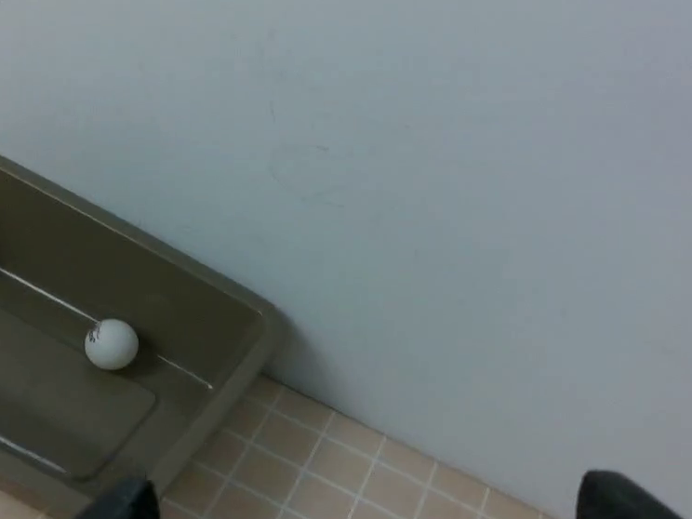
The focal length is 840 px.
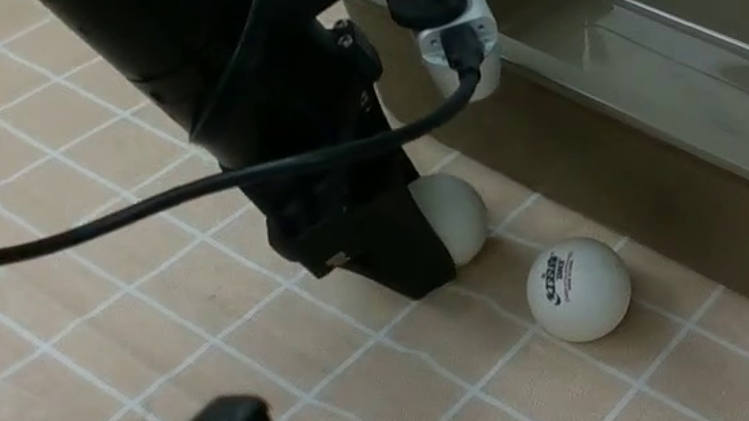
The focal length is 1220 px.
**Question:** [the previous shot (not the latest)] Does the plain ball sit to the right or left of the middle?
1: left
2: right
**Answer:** 1

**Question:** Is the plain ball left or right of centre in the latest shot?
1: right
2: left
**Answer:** 1

